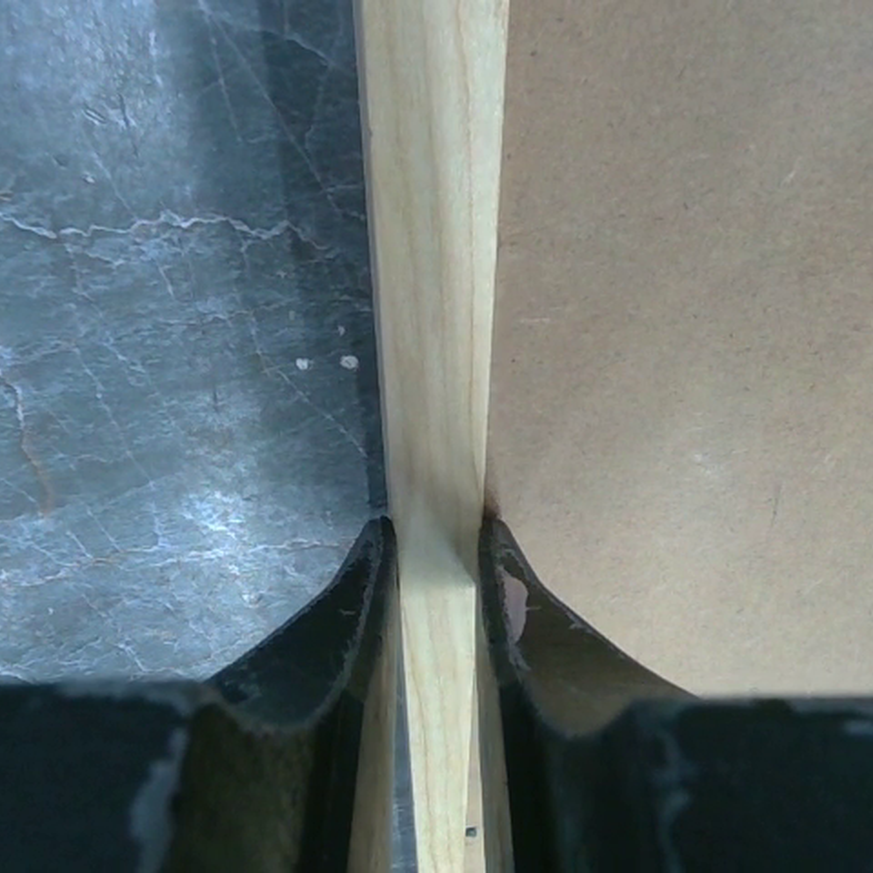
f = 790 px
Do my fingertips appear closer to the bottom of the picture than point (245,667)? No.
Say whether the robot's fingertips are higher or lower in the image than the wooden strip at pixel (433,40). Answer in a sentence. The robot's fingertips are lower in the image.
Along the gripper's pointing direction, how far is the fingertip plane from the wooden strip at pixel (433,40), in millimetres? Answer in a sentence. In the gripper's forward direction, the gap from the tips to the wooden strip at pixel (433,40) measures 13 millimetres.
